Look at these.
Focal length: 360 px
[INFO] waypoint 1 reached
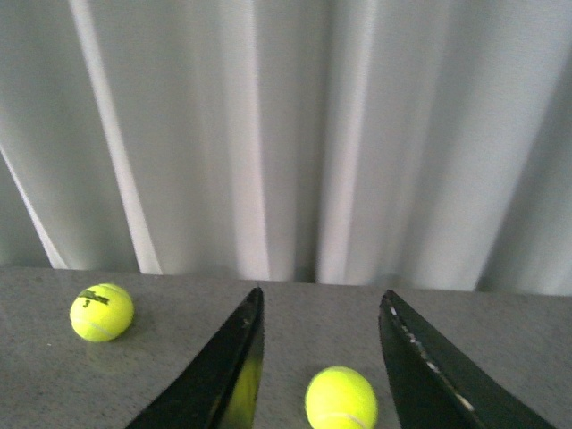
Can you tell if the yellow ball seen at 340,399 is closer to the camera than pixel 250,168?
Yes.

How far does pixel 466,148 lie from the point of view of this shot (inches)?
That's 16.7 inches.

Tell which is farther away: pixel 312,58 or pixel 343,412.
Pixel 312,58 is further away.

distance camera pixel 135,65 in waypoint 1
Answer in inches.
I'd estimate 14.9 inches.

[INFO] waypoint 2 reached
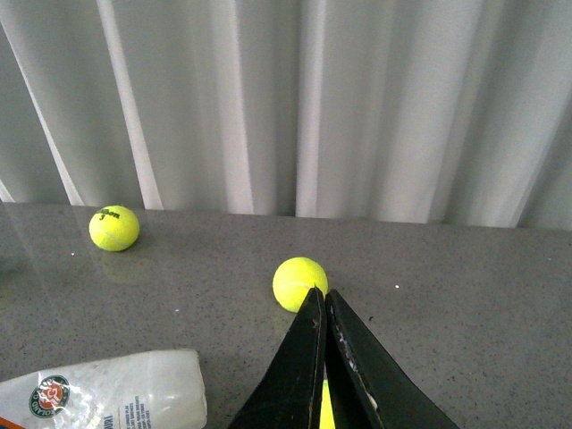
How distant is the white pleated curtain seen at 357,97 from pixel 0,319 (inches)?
It comes to 21.8 inches.

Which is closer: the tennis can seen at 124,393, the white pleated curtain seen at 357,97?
Closer: the tennis can

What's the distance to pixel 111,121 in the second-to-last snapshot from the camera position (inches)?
It's roughly 15.8 inches from the lens.

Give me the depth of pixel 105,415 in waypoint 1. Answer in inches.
Depth: 14.2 inches.

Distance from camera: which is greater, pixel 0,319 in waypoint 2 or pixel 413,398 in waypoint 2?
Looks like pixel 0,319 in waypoint 2.

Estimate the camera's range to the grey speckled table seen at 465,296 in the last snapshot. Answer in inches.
About 18.7 inches.

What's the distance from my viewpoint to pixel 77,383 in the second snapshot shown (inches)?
Its depth is about 10.7 inches.

